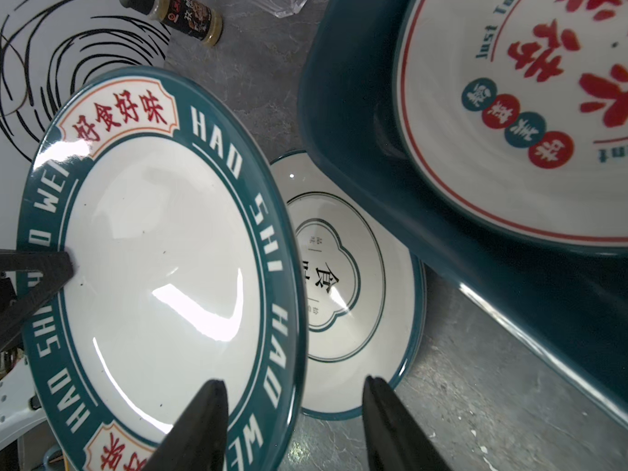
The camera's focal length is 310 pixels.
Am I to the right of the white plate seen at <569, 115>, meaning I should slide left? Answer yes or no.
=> No.
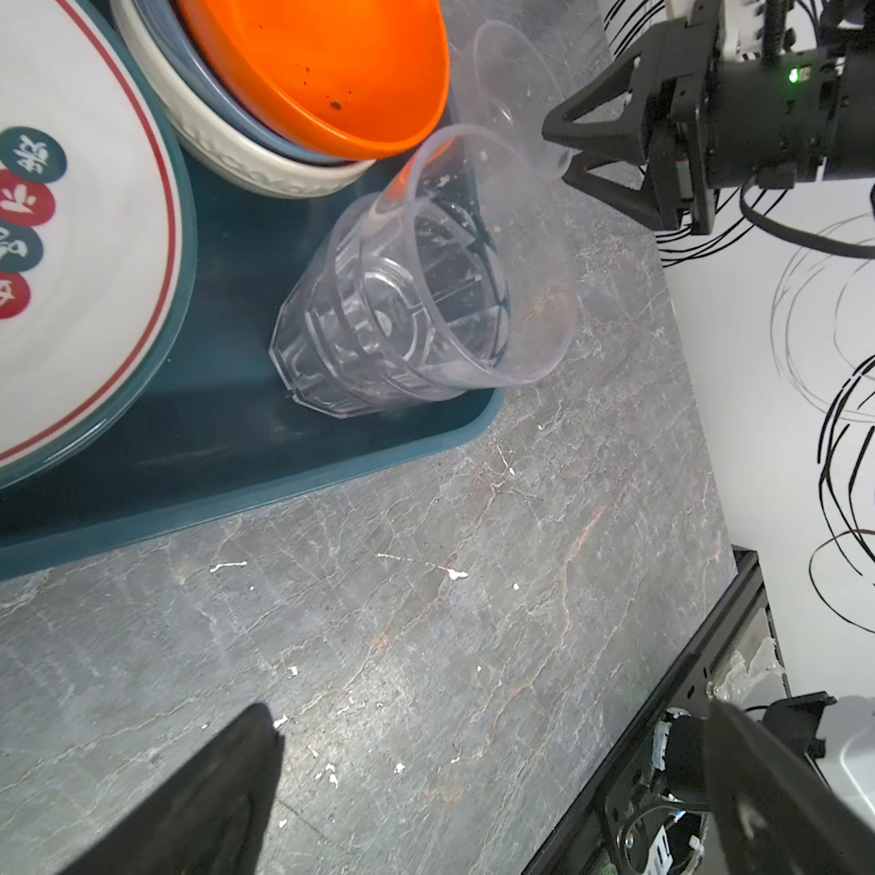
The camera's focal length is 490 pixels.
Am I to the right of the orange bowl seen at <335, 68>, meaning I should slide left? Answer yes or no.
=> Yes.
